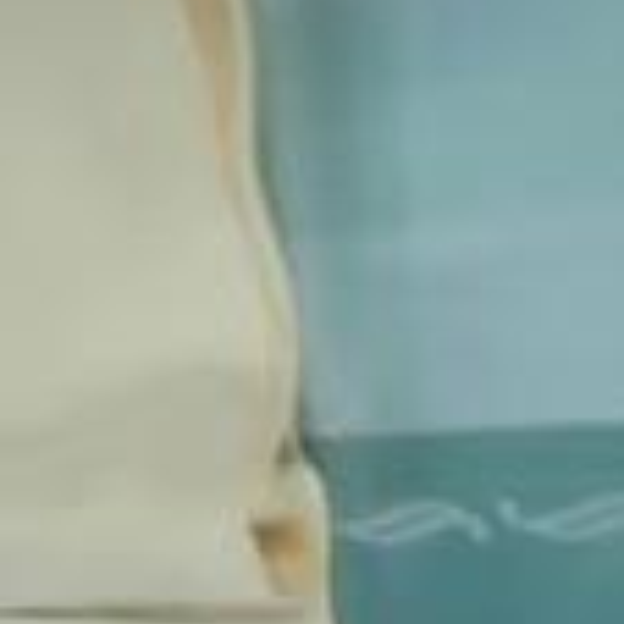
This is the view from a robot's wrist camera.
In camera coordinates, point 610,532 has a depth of 24.6 cm.
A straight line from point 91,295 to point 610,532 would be 11.2 cm long.
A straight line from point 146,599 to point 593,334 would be 11.5 cm long.
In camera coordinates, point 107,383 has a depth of 26.3 cm.
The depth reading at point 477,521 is 25.2 cm.
